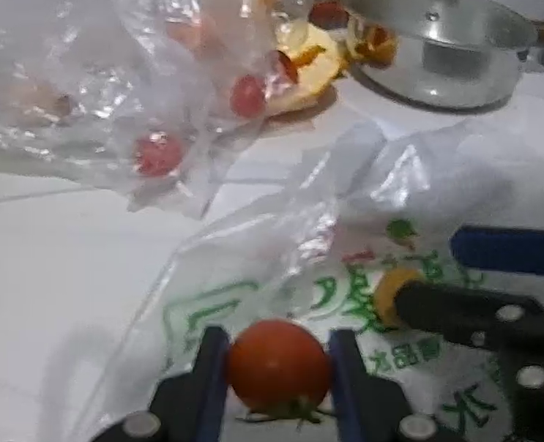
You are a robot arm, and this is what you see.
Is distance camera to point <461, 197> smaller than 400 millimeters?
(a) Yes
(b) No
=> a
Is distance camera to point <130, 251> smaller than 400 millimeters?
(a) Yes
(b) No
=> a
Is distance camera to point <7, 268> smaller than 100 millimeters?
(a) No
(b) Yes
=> a
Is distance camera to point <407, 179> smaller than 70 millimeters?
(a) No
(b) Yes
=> a
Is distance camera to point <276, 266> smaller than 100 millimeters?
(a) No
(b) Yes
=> a
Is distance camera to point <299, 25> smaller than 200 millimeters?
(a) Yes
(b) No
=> b
